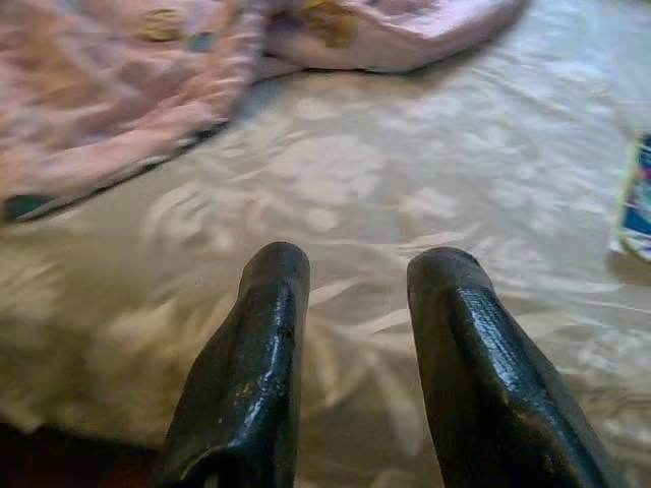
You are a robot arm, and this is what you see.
### Let me check the distance from pixel (248,71) to pixel (365,368). Measure in millimetres.
351mm

### How much larger is the depth of pixel (248,71) than that of pixel (313,231), in millimetres?
112mm

### what is distance between pixel (351,62) and pixel (549,72)
Measure in millimetres.
291mm

